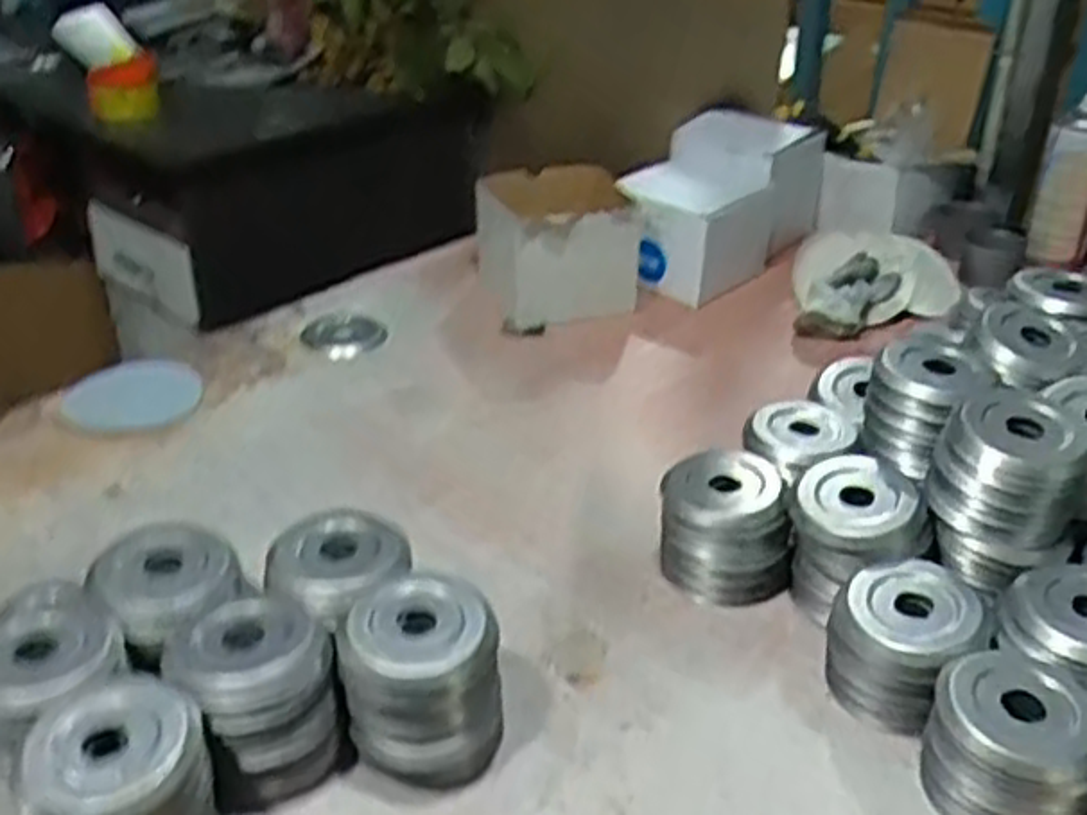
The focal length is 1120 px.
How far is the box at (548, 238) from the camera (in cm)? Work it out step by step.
Edges: (561, 165), (560, 323)
Actual size: about 16.8 cm
Apparent size = sqrt((561 - 560)^2 + (323 - 165)^2) = 158 px
Distance from the camera = focal length * actual size / apparent size = 1120 * 16.8 / 158 = 119.1 cm
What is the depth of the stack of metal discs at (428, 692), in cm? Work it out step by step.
Edges: (423, 571), (423, 785)
Actual size: about 11.9 cm
Apparent size = 785 - 571 = 214 px
Distance from the camera = focal length * actual size / apparent size = 1120 * 11.9 / 214 = 62.3 cm
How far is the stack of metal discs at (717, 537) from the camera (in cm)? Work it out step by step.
Edges: (724, 449), (724, 606)
Actual size: about 10.8 cm
Apparent size = 606 - 449 = 157 px
Distance from the camera = focal length * actual size / apparent size = 1120 * 10.8 / 157 = 77.0 cm
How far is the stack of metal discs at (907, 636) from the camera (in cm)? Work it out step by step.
Edges: (952, 573), (845, 709)
Actual size: about 10.3 cm
Apparent size = sqrt((952 - 845)^2 + (709 - 573)^2) = 173 px
Distance from the camera = focal length * actual size / apparent size = 1120 * 10.3 / 173 = 66.7 cm
